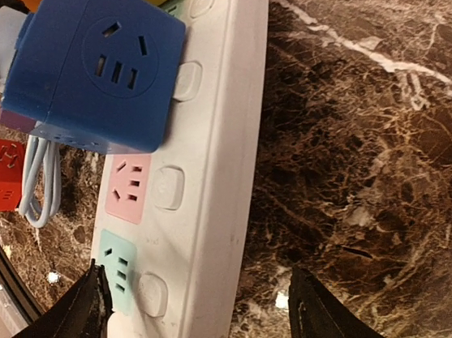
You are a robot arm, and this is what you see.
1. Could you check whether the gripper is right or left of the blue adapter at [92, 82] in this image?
right
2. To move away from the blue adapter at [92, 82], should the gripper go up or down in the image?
down
